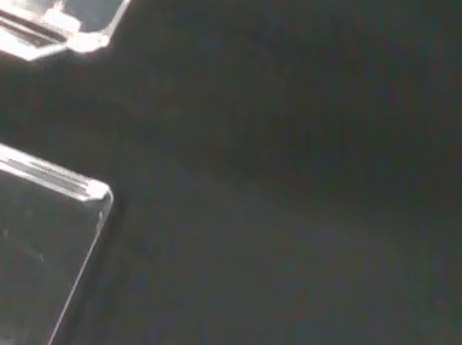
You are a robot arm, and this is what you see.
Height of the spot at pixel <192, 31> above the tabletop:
0 cm
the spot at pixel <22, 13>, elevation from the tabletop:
18 cm
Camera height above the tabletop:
30 cm
